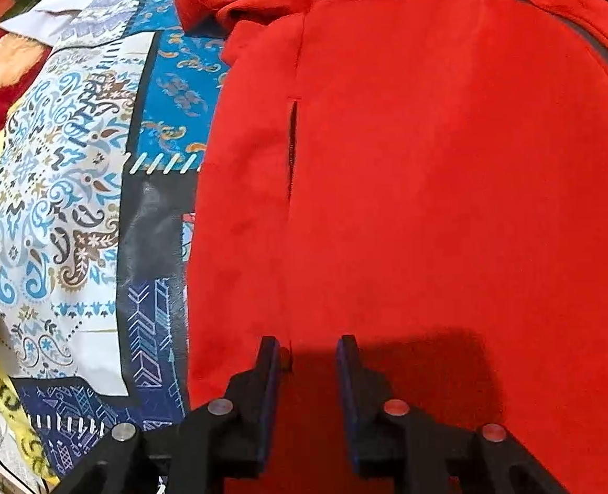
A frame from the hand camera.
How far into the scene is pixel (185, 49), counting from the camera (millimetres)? Approximately 201 mm
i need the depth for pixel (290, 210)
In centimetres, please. Approximately 14 cm
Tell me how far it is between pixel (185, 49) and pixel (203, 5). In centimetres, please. Approximately 4 cm
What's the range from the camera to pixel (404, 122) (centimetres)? Approximately 13 cm
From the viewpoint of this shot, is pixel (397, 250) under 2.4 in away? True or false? False
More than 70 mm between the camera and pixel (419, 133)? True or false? True
